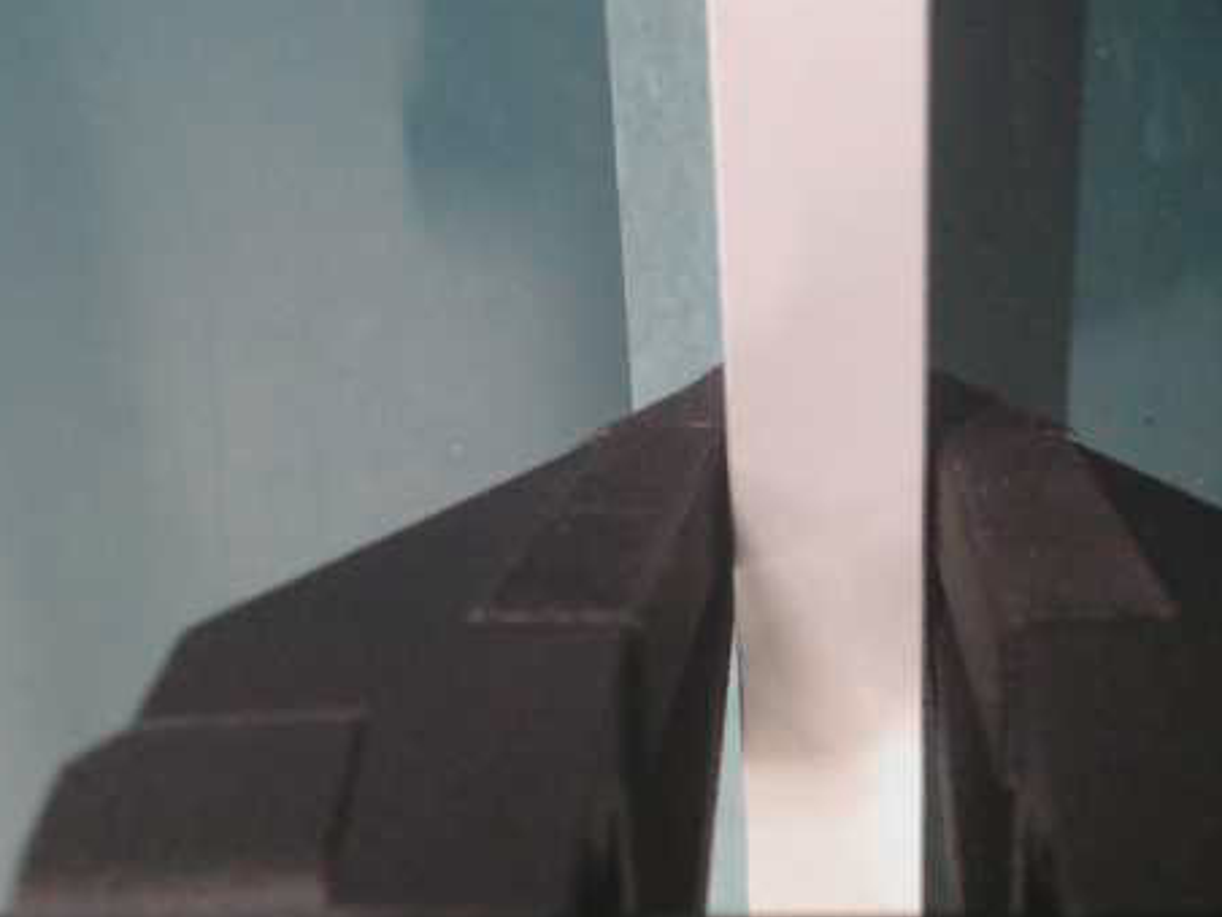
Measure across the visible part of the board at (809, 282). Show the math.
Physical size ≈ 1.4 cm
Edges: (720, 282), (925, 282)
Apparent size = 925 − 720 = 205 px
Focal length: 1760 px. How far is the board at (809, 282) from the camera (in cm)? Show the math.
Depth = focal length × physical size ÷ apparent size = 1760 × 1.4 ÷ 205 = 12.0 cm
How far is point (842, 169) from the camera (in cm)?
12.1
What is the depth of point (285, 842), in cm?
7.3
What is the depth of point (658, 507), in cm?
11.1
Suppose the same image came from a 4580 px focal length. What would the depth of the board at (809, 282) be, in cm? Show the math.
Depth = focal length × physical size ÷ apparent size = 4580 × 1.4 ÷ 205 = 31.3 cm
